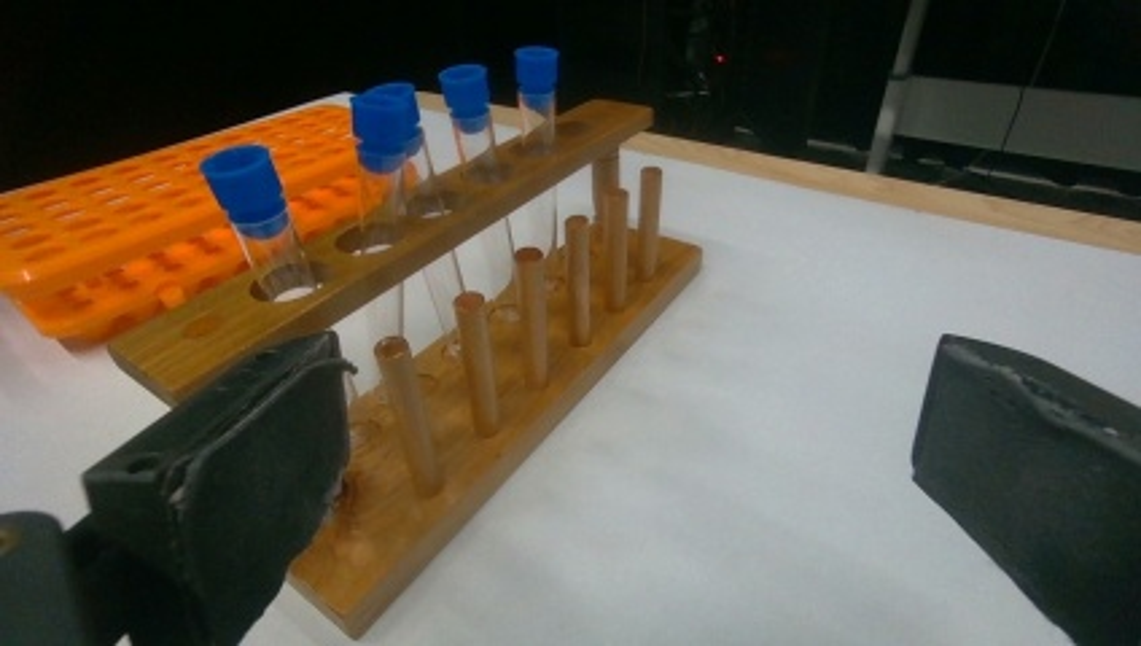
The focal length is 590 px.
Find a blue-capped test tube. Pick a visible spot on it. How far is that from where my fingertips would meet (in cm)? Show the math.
Where the fingertips would meet: at (615, 356), depth ~ 11.2 cm
Blue-capped test tube: at (240, 170), depth ~ 13.9 cm
Forward = object depth - fingertip depth = 13.9 - 11.2 = 2.7 cm
Right of the fingertips ~ -8.7 cm
Down from the fingertips ~ -4.3 cm
Total distance = sqrt(forward**2 + right**2 + down**2) = sqrt(2.7**2 + (-8.7)**2 + (-4.3)**2) = 10.1 cm
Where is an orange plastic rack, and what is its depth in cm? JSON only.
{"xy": [117, 238], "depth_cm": 28.5}
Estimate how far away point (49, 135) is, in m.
0.924
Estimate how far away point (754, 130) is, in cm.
198.9
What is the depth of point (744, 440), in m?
0.223
